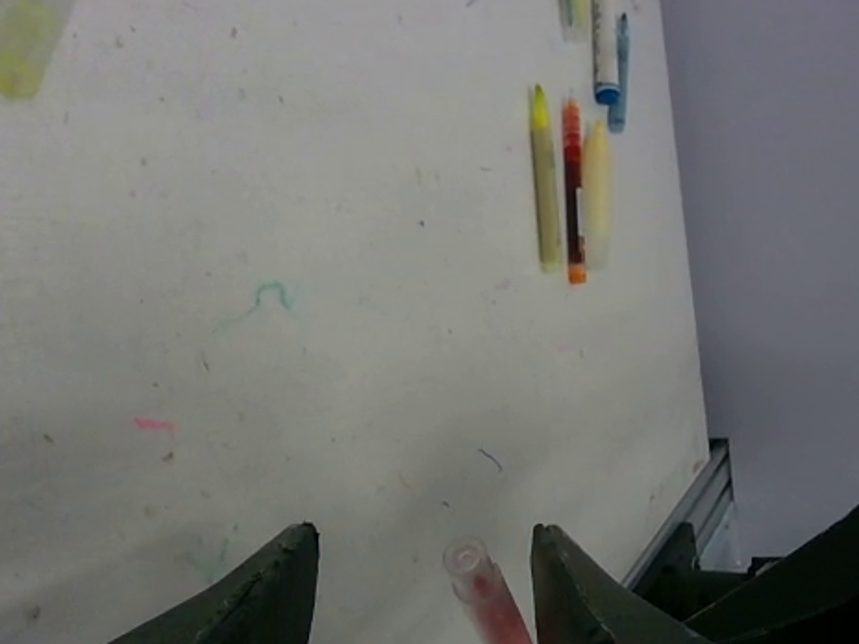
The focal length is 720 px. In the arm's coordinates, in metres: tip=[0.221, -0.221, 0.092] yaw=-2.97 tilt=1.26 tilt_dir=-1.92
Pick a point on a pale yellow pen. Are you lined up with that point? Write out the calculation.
Pale yellow pen: at (597, 154)
Where the gripper would land if lowered straight down: (164, 532)
Offset right in the image: about 0.291 m
Offset up in the image: about 0.238 m
Image right, in the arm's axes = (cos(yaw), sin(yaw)) = (cos(-2.97), sin(-2.97)) = (-0.985, -0.171)
Image up, in the arm's axes = (-sin(yaw), cos(yaw)) = (0.171, -0.985)
Move = offset right * image right + offset up * image up = 0.291 * (-0.985, -0.171) + 0.238 * (0.171, -0.985) = (-0.246, -0.284) m
Goal = tip + move = (0.221, -0.221) + (-0.246, -0.284) = (-0.025, -0.505) m
Length of the move = sqrt((-0.246)^2 + (-0.284)^2) = 0.376 m
Lined up (within 0.02 m)? 0.376 >= 0.02, so no
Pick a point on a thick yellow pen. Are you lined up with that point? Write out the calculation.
Thick yellow pen: at (539, 113)
Where the gripper would land if lowered straight down: (164, 532)
Offset right in the image: about 0.219 m
Offset up in the image: about 0.231 m
Image right, in the arm's axes = (cos(yaw), sin(yaw)) = (cos(-2.97), sin(-2.97)) = (-0.985, -0.171)
Image up, in the arm's axes = (-sin(yaw), cos(yaw)) = (0.171, -0.985)
Move = offset right * image right + offset up * image up = 0.219 * (-0.985, -0.171) + 0.231 * (0.171, -0.985) = (-0.176, -0.265) m
Goal = tip + move = (0.221, -0.221) + (-0.176, -0.265) = (0.045, -0.486) m
Length of the move = sqrt((-0.176)^2 + (-0.265)^2) = 0.318 m
Lined up (within 0.02 m)? 0.318 >= 0.02, so no
